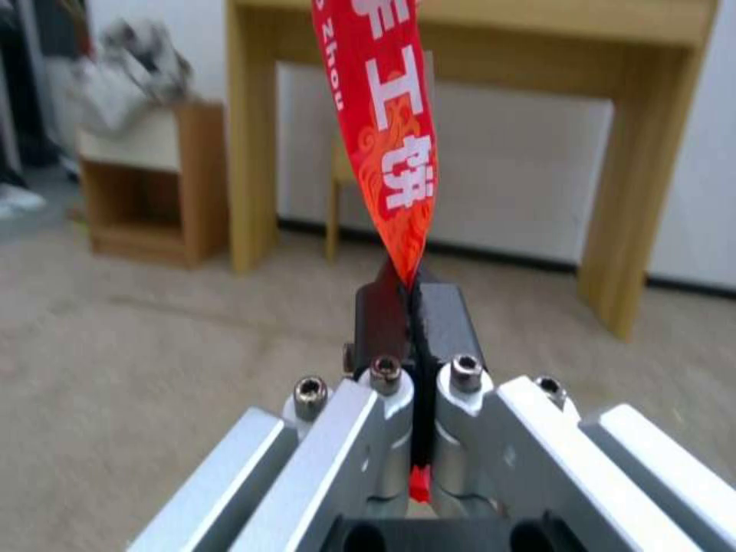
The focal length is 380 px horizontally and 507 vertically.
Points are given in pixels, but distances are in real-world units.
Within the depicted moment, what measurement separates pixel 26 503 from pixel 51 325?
0.537 metres

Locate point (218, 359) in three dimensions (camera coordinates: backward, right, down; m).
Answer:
(-0.973, -0.396, 0.158)

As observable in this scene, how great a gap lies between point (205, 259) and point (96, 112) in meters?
0.500

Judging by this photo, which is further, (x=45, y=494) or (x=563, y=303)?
(x=563, y=303)

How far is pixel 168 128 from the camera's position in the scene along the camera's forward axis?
124.1cm

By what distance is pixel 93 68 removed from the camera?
1.224 meters

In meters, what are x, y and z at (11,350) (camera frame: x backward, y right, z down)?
(-0.929, -0.898, 0.134)

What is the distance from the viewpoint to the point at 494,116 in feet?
5.256

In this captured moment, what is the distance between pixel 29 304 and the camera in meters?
1.097

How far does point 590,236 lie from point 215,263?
1.496 m

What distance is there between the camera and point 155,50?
1.247m

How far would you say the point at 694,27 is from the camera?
100.0 cm

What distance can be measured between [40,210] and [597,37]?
2.309 metres

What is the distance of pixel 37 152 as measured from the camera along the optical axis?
7.006 ft

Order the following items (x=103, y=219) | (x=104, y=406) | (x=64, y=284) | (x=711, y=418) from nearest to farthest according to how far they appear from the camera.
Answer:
(x=104, y=406) → (x=711, y=418) → (x=64, y=284) → (x=103, y=219)

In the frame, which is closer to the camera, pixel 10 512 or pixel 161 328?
pixel 10 512

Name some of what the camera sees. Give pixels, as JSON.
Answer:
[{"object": "red wrapper", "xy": [384, 131]}]

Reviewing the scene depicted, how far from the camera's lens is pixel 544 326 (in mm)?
1297
